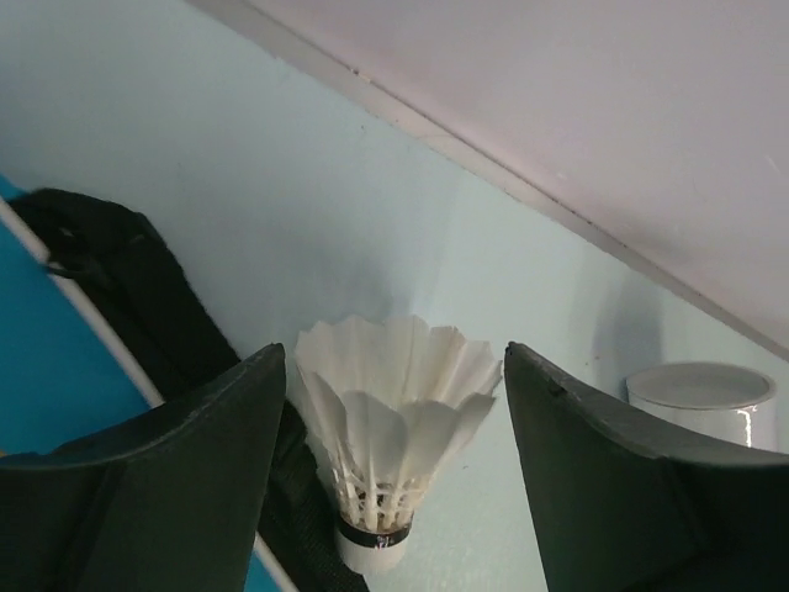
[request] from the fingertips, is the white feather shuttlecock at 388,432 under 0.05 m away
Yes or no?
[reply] yes
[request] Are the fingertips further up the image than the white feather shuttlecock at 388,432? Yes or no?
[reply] yes
